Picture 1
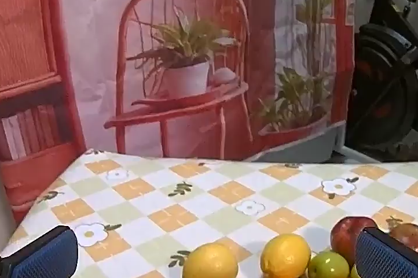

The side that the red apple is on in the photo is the right.
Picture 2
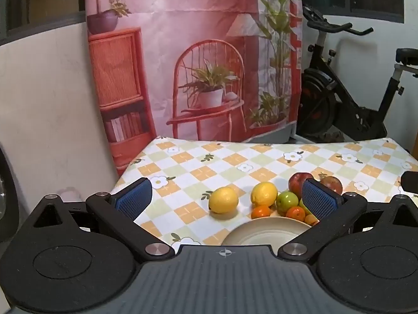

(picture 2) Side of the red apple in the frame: right.
